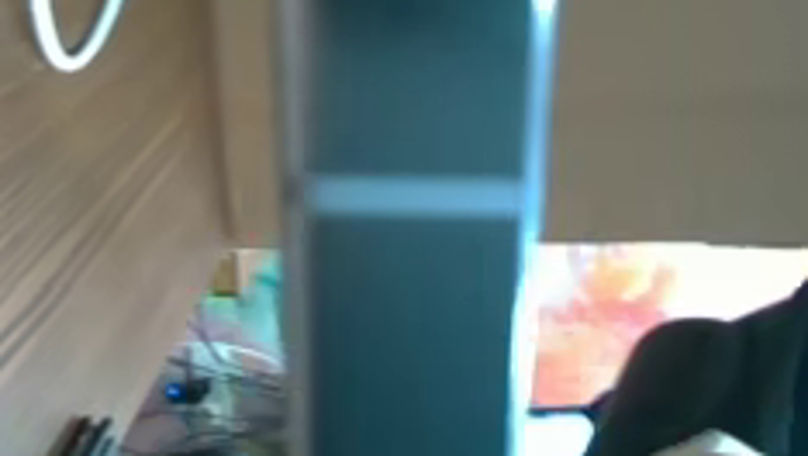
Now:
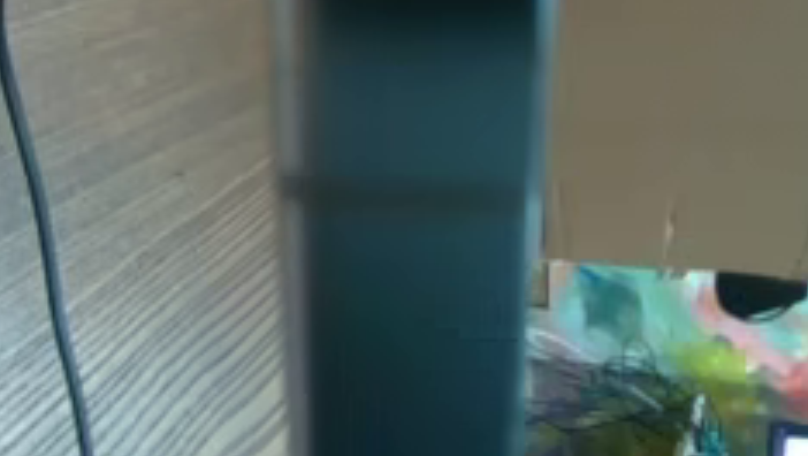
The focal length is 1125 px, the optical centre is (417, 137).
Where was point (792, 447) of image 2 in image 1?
hidden
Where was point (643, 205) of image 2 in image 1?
hidden
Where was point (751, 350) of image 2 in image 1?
hidden
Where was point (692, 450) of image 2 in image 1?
hidden
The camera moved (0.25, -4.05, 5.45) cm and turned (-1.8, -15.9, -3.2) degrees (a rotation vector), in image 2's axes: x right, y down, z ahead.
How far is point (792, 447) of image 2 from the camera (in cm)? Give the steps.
Same point in image 1: hidden, so can't triangulate
Estimated depth ≈ 242.0 cm
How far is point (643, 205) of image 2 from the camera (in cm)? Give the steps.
Same point in image 1: hidden, so can't triangulate
Estimated depth ≈ 95.5 cm
